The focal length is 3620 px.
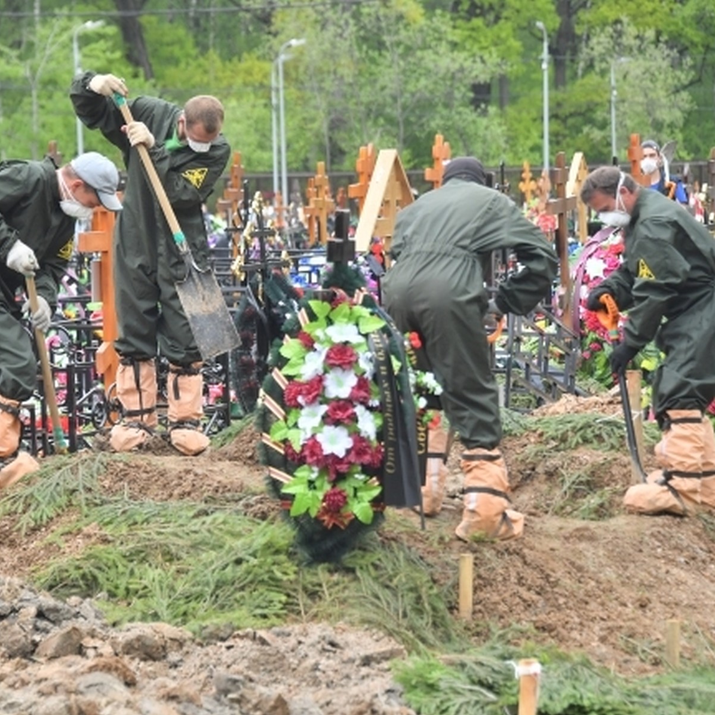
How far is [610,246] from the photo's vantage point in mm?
27156

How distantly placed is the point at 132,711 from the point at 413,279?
5.73 meters

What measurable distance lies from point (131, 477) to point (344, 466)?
376cm

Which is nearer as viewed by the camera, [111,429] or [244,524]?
[244,524]

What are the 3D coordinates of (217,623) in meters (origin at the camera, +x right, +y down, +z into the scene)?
(-0.51, 0.97, 13.22)

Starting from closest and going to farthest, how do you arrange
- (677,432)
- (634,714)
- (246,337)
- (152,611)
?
(634,714) → (152,611) → (677,432) → (246,337)

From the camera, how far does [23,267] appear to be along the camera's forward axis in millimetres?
18016

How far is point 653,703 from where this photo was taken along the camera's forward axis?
12.1 metres

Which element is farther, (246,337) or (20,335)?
(246,337)

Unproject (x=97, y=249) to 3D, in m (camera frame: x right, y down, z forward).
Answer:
(-1.56, -0.65, 21.72)

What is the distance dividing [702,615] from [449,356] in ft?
5.25

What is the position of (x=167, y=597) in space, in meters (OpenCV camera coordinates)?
(-0.75, 0.94, 14.23)

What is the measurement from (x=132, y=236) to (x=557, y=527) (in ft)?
11.8

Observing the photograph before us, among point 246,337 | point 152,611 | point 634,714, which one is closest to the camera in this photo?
point 634,714

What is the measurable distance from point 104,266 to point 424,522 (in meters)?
6.49

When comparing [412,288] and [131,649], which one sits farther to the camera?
[412,288]

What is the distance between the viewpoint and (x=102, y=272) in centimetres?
2233

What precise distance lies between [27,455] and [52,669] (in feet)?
23.1

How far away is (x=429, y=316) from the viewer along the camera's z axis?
52.2 ft

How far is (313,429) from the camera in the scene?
1405cm

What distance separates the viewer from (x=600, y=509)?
1873 cm

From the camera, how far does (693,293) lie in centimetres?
1819

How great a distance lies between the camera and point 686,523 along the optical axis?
17969 mm
